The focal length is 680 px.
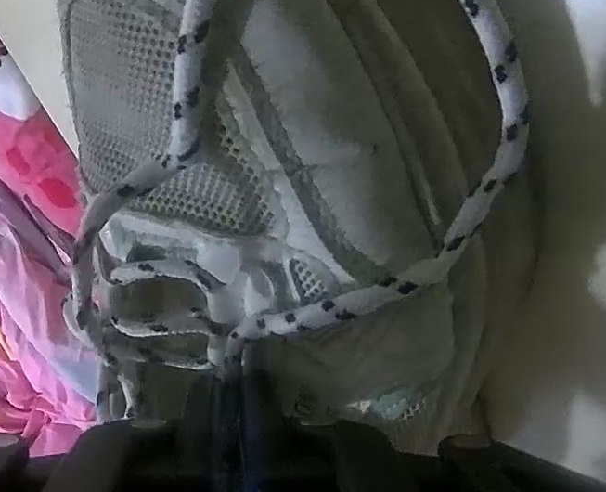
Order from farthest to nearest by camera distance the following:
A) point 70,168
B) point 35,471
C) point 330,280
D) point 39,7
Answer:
point 70,168 > point 39,7 > point 330,280 > point 35,471

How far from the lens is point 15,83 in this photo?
2.485 ft

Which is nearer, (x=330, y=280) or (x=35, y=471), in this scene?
(x=35, y=471)

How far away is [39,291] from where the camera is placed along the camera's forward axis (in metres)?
1.035

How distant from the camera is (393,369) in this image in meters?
0.140

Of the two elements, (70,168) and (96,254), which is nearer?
(96,254)

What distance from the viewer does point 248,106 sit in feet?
0.371

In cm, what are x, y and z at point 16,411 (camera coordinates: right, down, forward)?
(-58.1, 34.4, 130.5)

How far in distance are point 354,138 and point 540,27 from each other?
44 millimetres

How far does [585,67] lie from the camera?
12.1cm

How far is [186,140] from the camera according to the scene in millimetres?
119

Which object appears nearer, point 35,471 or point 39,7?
point 35,471

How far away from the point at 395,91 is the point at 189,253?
0.053m

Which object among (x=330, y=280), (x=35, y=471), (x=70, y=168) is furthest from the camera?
(x=70, y=168)

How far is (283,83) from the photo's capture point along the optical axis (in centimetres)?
11.0

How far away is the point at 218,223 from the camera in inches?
5.29

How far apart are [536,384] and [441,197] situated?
10.1 cm

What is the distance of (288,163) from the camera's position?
117mm

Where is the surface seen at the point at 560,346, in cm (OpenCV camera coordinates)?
(7.1, 2.7, 17.9)

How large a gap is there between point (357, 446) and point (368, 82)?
0.057 m

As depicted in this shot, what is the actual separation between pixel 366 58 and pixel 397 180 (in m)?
0.021

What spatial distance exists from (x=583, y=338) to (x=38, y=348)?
1.020 m

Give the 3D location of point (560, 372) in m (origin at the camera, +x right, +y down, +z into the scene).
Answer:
(0.074, 0.036, 0.186)
